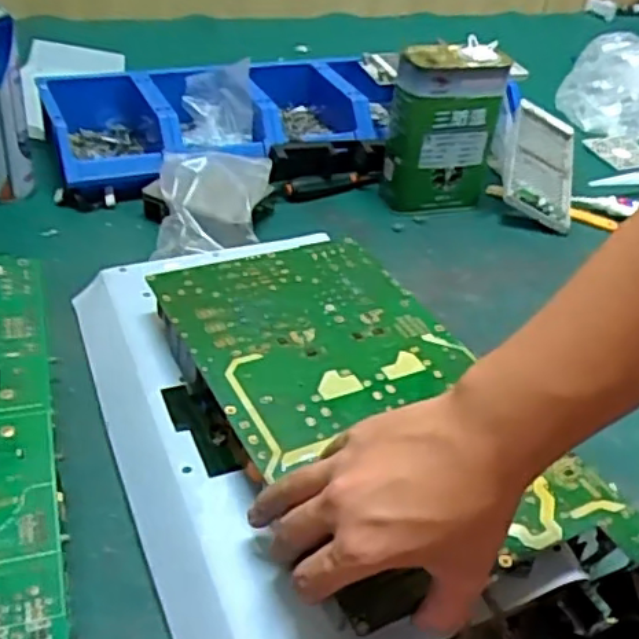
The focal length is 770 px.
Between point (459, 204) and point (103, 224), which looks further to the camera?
point (459, 204)

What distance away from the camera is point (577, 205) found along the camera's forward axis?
941 mm

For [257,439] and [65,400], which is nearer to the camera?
[257,439]

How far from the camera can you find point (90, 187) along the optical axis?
0.824 metres

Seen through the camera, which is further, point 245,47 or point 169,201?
point 245,47

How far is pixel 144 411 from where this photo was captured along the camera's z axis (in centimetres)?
57.0

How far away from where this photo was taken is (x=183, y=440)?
21.15 inches

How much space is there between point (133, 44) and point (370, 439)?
109.8cm

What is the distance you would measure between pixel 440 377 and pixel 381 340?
5.5 cm

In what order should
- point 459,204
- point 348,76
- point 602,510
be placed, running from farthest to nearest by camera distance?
1. point 348,76
2. point 459,204
3. point 602,510

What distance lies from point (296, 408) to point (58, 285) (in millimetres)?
319

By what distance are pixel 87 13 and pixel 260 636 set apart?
170.0cm

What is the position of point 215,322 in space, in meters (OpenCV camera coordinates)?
(-0.079, 0.002, 0.581)

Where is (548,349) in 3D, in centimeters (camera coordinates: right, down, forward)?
(10.1, 1.3, 34.1)

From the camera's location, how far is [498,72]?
2.661 ft

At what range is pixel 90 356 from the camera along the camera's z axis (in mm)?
636

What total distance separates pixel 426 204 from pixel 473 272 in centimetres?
13.0

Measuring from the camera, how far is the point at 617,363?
320 millimetres

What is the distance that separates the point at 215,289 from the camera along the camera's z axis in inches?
24.16

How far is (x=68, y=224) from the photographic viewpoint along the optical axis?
808 millimetres

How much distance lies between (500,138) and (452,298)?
27.9cm

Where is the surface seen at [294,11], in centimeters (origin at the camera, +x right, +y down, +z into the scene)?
(-6.3, -78.6, 196.0)

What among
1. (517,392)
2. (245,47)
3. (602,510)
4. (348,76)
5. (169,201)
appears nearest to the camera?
(517,392)
